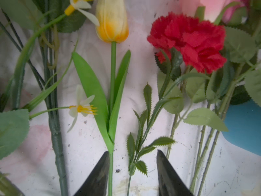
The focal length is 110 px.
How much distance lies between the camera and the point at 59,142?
0.115 meters

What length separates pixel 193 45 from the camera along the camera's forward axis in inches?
3.34

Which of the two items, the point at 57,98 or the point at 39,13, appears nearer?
the point at 39,13

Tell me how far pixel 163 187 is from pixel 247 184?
13.32 inches

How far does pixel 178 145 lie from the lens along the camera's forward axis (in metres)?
0.177

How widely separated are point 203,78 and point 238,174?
0.836ft

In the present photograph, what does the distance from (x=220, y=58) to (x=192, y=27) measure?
0.111 ft

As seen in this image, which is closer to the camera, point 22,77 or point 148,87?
point 22,77

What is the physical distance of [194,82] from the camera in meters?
0.141

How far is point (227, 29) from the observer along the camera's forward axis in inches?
4.69

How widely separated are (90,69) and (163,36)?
0.233 feet

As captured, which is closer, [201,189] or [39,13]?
[39,13]

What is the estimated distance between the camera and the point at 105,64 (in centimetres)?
12.3

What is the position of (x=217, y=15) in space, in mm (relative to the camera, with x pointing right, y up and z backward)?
(89, 80, -109)

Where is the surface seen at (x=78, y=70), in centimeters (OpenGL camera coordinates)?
(-4.8, 2.4, -10.3)

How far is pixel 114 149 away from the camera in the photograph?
146 millimetres

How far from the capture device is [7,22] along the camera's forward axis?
89 millimetres
